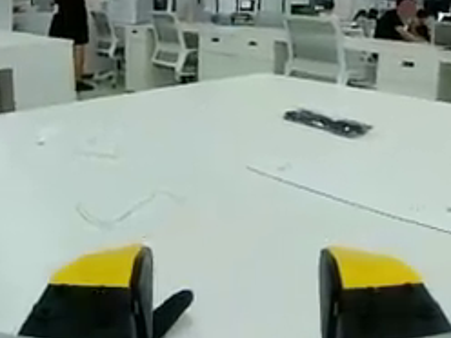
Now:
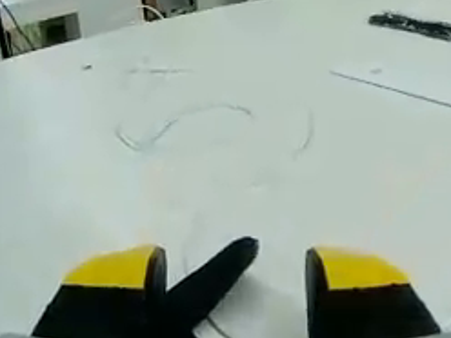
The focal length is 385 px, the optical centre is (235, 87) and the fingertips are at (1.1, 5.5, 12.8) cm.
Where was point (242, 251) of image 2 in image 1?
[183, 299]
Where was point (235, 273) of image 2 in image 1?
[177, 314]
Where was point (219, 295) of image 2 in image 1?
[167, 327]
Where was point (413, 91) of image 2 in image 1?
[314, 187]
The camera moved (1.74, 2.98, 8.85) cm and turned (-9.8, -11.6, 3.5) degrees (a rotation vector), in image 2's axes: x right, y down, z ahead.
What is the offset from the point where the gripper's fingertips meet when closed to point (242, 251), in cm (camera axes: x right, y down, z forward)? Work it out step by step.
Match in image 1: (183, 299)
Lens distortion: too large to triangulate
Depth ≈ 15.1 cm
Right of the camera ≈ 0.3 cm
Down from the camera ≈ 6.9 cm
From the fingertips = (right, down, depth) − fingertips = (0.3, 6.9, 15.1) − (1.1, 5.5, 12.8) = (-0.8, 1.4, 2.3) cm
Between the fingers? no
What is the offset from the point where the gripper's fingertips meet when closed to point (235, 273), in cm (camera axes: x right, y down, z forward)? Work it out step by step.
Match in image 1: (177, 314)
Lens distortion: too large to triangulate
Depth ≈ 14.4 cm
Right of the camera ≈ 0.0 cm
Down from the camera ≈ 7.6 cm
From the fingertips = (right, down, depth) − fingertips = (0.0, 7.6, 14.4) − (1.1, 5.5, 12.8) = (-1.1, 2.1, 1.6) cm
Between the fingers? no
